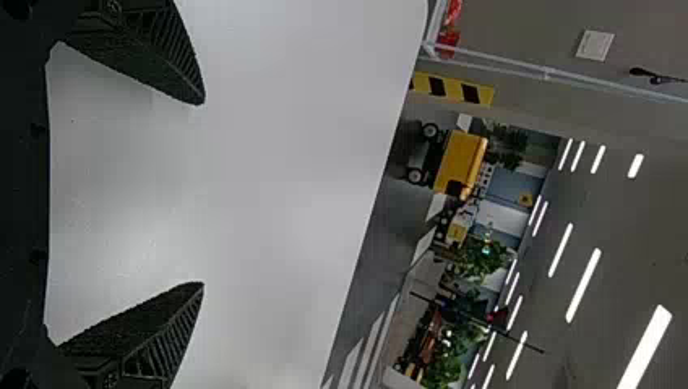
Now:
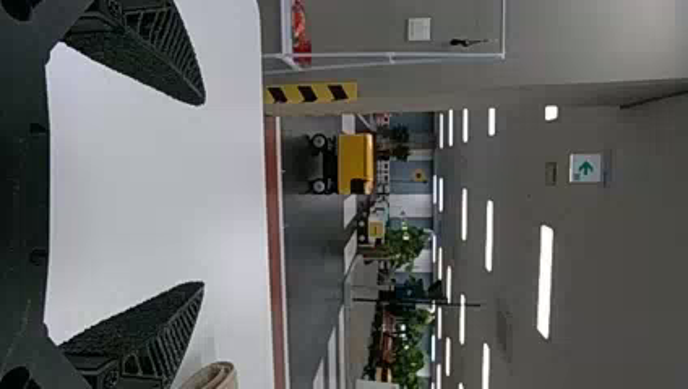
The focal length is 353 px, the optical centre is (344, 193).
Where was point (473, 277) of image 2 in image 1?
[545, 320]
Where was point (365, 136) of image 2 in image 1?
[480, 140]
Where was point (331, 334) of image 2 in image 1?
[379, 316]
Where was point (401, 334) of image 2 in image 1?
[445, 340]
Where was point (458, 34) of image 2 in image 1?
[644, 64]
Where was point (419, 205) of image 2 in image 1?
[511, 221]
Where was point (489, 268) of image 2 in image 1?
[569, 319]
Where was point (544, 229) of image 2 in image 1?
[659, 311]
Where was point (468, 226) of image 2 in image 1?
[559, 263]
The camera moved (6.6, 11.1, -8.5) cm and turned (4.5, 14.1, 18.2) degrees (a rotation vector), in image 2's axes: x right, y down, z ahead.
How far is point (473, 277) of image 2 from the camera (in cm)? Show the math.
Match in image 1: (545, 320)
Lens distortion: small
With the camera's turn undone = (545, 320) rotated by (-4.5, -14.1, -18.2) degrees = (476, 285)
Parallax in y = 285 − 277 = 8 px, too small to triangulate
Depth by eye ≈ 732.4 cm
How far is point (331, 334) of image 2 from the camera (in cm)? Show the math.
Match in image 1: (379, 316)
Lens distortion: small
With the camera's turn undone = (379, 316) rotated by (-4.5, -14.1, -18.2) degrees = (335, 343)
Parallax in y = 343 − 334 = 9 px, too small to triangulate
Depth by eye ≈ 533.5 cm
